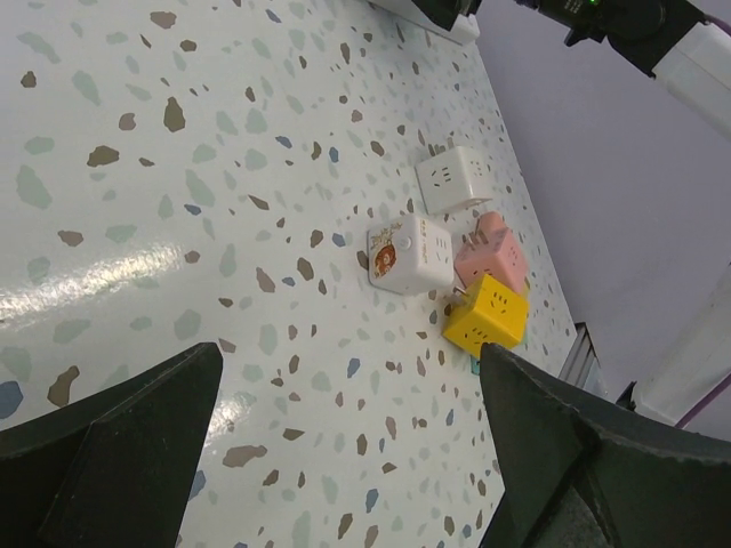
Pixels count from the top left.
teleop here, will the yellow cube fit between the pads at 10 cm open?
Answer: Yes.
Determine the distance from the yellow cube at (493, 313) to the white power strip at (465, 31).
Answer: Somewhere around 45 cm.
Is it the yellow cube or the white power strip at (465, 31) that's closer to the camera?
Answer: the yellow cube
